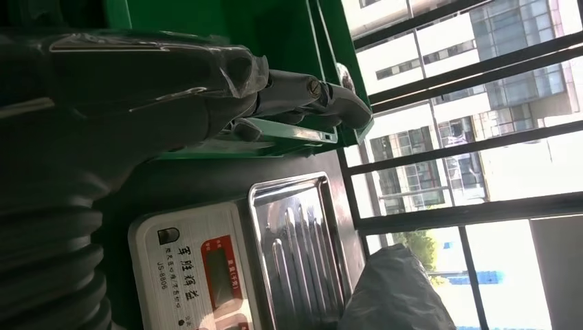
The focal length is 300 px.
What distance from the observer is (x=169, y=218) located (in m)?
0.24

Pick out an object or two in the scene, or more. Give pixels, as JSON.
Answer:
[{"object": "package", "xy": [395, 292]}]

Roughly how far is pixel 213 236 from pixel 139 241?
5.6cm

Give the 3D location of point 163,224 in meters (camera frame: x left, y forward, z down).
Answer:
(0.102, 0.234, 0.049)

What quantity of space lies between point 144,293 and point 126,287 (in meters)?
0.02

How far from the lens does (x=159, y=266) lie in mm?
229

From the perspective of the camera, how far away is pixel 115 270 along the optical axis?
8.82 inches

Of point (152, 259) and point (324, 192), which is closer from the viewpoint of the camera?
point (152, 259)

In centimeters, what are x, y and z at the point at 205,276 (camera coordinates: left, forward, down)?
(7.1, 24.4, 9.4)

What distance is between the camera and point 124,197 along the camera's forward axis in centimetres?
24.2

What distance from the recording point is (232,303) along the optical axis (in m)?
0.25

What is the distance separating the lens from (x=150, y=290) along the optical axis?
22.4cm

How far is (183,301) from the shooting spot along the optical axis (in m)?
0.23

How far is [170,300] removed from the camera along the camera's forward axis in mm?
230

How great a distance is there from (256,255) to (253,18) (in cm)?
34.1

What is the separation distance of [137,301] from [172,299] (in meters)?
0.03
